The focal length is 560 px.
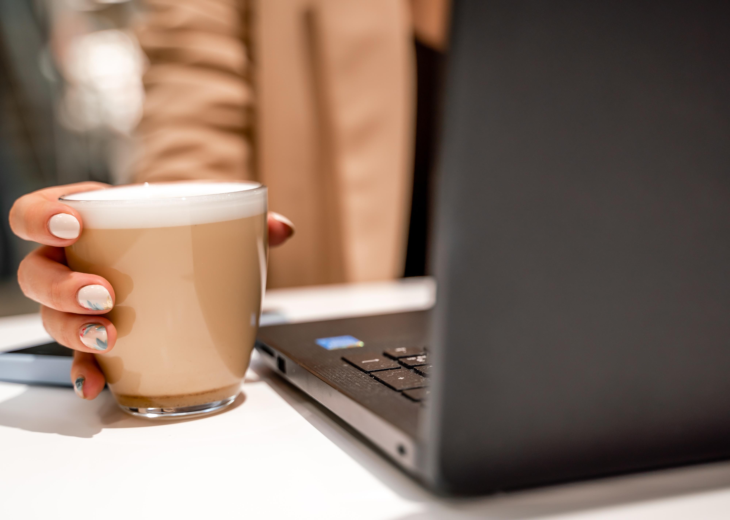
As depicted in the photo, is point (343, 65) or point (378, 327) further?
point (343, 65)

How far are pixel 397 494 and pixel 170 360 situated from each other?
15 cm

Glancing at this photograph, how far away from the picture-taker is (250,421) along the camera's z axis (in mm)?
308

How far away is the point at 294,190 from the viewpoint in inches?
38.8

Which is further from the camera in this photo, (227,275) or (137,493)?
(227,275)

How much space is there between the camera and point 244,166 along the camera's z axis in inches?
39.6

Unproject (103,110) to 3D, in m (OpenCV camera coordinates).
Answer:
(-1.14, -0.65, 2.43)

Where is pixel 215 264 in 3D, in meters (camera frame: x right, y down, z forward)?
(-0.08, 0.00, 0.30)

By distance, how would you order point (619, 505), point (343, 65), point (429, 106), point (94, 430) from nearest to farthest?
point (619, 505) < point (94, 430) < point (343, 65) < point (429, 106)

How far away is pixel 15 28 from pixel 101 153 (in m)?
0.58

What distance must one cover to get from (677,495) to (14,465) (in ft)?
0.95

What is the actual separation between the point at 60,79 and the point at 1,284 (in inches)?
40.0

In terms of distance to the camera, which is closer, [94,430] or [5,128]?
[94,430]

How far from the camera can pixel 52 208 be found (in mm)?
295

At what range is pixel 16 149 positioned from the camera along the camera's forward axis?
2354 millimetres

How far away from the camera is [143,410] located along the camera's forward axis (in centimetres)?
32

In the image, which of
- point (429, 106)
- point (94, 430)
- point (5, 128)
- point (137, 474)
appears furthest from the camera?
point (5, 128)

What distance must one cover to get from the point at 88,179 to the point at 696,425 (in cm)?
291

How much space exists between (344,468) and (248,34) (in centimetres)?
91

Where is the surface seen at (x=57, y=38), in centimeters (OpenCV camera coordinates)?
(-127, -91, 230)

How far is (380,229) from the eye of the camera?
101 cm

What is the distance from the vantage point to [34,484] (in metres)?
0.24

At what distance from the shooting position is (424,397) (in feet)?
0.80
